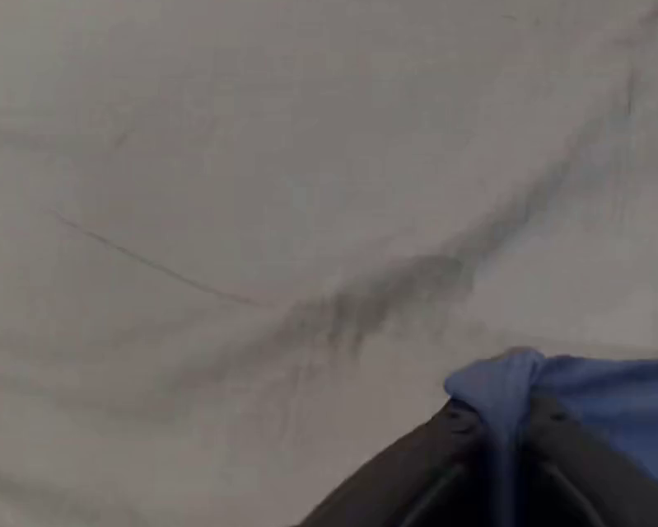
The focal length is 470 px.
Checking: how far is the point at (x=487, y=24) from my camera right now? Tell me briefly.
It's roughly 25.4 cm from the lens.
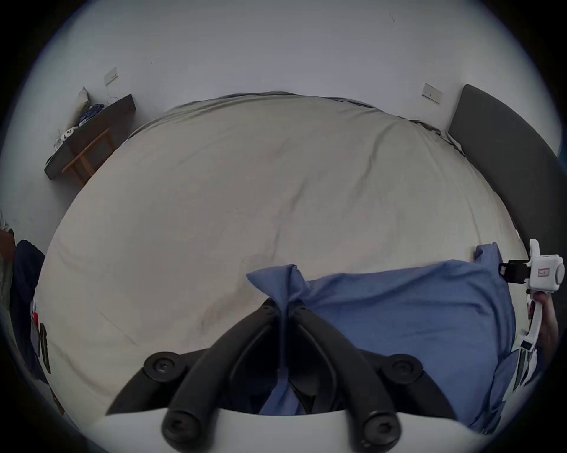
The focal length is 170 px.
Checking: how far is the point at (x=225, y=307) from my camera right now? Tell me briefly.
It's roughly 16.4 cm from the lens.
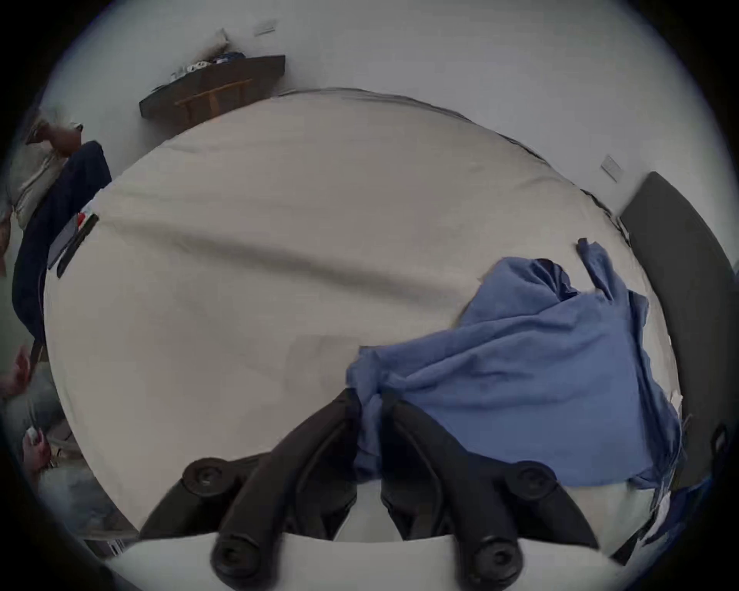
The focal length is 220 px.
Checking: how far is the point at (x=200, y=383) from my camera right now? Tell me briefly.
It's roughly 11.1 cm from the lens.
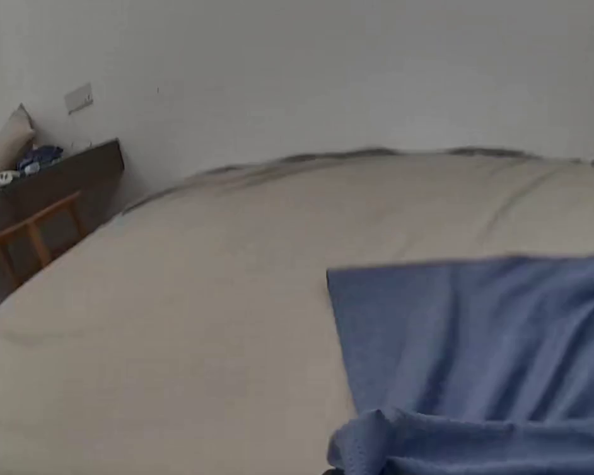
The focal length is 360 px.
Checking: how far is the point at (x=392, y=279) from my camera right now? Tell me briefly.
It's roughly 40.2 cm from the lens.
